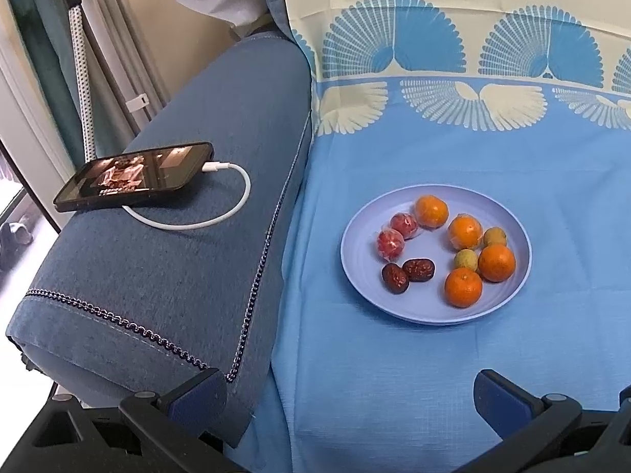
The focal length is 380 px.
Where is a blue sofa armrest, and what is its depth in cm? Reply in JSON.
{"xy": [203, 290], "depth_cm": 27.6}
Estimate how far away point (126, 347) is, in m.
0.214
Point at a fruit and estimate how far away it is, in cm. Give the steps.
Position in the image: (496, 263)
Endpoints: (497, 243), (497, 282)
Size in pixels = 282 − 243 = 39 px
True size ≈ 3.8 cm
Distance from the camera = focal length × true size ÷ size in pixels = 380 × 3.8 ÷ 39 = 37.0 cm
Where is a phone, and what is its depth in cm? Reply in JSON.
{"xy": [135, 177], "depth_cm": 28.7}
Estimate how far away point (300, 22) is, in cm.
58.6
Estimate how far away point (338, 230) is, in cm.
44.3
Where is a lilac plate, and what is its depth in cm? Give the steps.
Position in the image: (422, 304)
Endpoints: (341, 254), (531, 254)
Size in pixels = 531 − 341 = 190 px
True size ≈ 19.8 cm
Distance from the camera = focal length × true size ÷ size in pixels = 380 × 19.8 ÷ 190 = 39.6 cm
